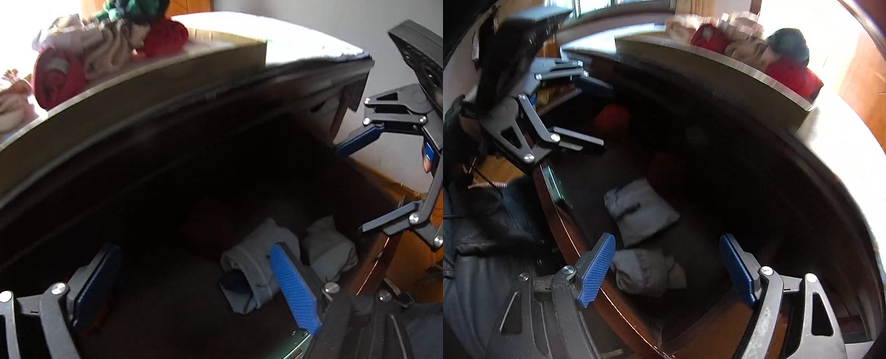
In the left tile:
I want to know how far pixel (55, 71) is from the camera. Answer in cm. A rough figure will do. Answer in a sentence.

Pixel (55, 71) appears at a camera distance of 13 cm.

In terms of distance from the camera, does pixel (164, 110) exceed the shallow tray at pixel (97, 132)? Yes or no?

yes

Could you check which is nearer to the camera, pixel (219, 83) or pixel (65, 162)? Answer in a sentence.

Of the two, pixel (219, 83) and pixel (65, 162), the one nearest the camera is pixel (65, 162).

